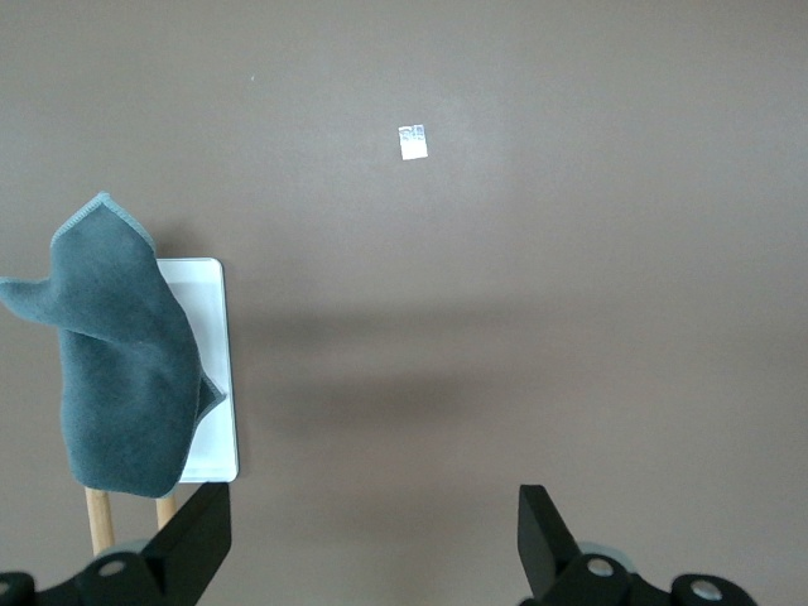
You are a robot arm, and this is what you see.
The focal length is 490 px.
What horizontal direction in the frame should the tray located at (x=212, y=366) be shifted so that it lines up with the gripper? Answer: right
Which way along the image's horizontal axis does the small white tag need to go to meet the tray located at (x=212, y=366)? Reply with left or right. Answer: left
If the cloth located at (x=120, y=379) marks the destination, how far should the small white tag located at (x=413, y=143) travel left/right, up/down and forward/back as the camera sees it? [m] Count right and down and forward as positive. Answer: -0.211, 0.210, -0.123
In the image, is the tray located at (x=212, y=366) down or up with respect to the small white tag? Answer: down
